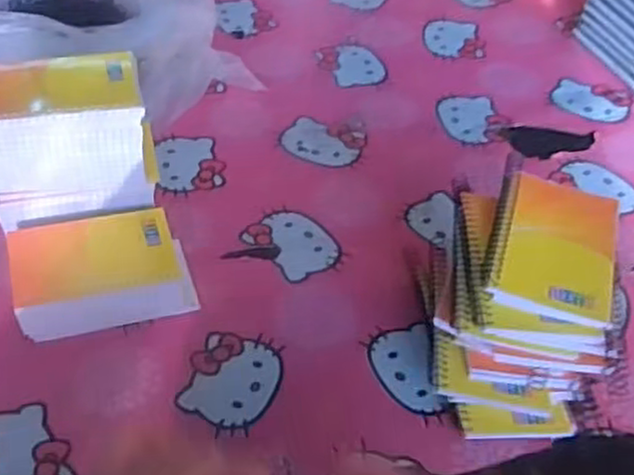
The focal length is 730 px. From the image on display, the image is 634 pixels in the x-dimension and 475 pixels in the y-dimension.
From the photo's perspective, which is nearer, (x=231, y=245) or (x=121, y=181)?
(x=121, y=181)

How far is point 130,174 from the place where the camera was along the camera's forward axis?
22.94 inches

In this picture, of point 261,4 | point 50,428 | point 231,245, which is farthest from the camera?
point 261,4

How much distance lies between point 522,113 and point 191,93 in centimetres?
36.7

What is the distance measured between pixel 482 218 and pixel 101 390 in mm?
322

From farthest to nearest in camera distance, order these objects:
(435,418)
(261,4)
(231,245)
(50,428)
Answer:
(261,4)
(231,245)
(435,418)
(50,428)

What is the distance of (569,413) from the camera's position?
23.56 inches

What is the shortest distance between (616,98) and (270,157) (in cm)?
42.3

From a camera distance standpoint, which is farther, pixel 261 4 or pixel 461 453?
pixel 261 4

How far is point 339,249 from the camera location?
67.5 centimetres

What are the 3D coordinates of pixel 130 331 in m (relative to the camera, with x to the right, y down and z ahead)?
(-0.154, 0.077, 0.581)

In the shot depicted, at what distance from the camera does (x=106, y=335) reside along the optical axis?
1.886ft

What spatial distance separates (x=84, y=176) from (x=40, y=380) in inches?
6.55

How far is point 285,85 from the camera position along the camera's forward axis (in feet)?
2.72

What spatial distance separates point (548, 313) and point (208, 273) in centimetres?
27.3

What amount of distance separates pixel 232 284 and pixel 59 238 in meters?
0.15

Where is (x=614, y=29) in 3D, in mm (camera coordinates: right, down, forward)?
(338, -241, 923)

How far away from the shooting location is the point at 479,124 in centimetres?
82.9

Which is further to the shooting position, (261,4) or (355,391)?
(261,4)

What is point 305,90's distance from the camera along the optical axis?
82.9 cm

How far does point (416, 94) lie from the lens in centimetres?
85.5

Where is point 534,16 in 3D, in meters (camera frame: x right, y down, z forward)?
(0.272, -0.283, 1.001)

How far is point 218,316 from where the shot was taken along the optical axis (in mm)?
605
